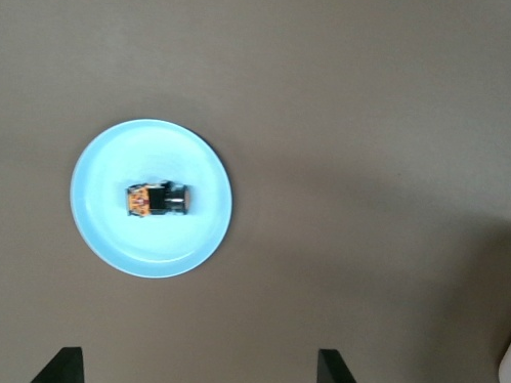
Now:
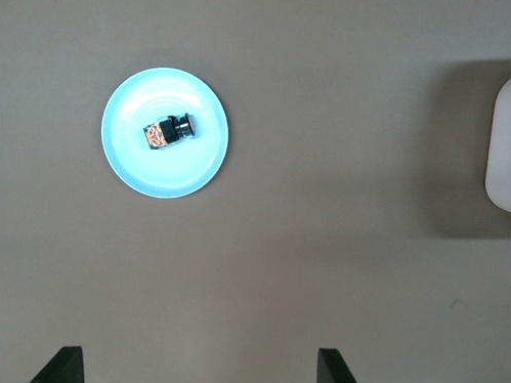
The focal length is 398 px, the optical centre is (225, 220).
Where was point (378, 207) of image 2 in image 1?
[373, 351]
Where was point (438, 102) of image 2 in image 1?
[479, 261]
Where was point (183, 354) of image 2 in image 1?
out of view
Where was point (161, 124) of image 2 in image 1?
[149, 190]
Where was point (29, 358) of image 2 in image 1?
out of view
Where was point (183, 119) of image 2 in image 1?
[178, 192]
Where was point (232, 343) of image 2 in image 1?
out of view
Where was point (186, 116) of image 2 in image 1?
[183, 189]
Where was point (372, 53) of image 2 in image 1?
[424, 183]
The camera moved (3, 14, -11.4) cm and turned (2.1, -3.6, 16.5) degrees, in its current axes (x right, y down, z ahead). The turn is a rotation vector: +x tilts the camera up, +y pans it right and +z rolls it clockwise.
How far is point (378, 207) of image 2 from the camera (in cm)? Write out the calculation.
Match in image 1: (373, 351)
Lens distortion: small
Corrected for the turn = (373, 351) rotated by (-2.1, 3.6, -16.5) degrees = (439, 318)
Disparity in y = 318 - 207 = 111 px
Pixels from centre = 318 - 220 = 98 px
Depth = (focal length * move down - pixels from centre * move ahead) / disparity = (398 * 14 - 98 * (-11.4)) / 111 = (5572 - (-1117.2)) / 111 = 6689.2 / 111 = 60.3 cm
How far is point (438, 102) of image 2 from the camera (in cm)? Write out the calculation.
Match in image 1: (479, 261)
Lens distortion: small
Corrected for the turn = (479, 261) rotated by (-2.1, 3.6, -16.5) degrees = (519, 197)
Disparity in y = 197 - 102 = 95 px
Pixels from centre = 197 - 220 = -23 px
Depth = (focal length * move down - pixels from centre * move ahead) / disparity = (398 * 14 - (-23) * (-11.4)) / 95 = (5572 - 262.2) / 95 = 5309.8 / 95 = 55.9 cm
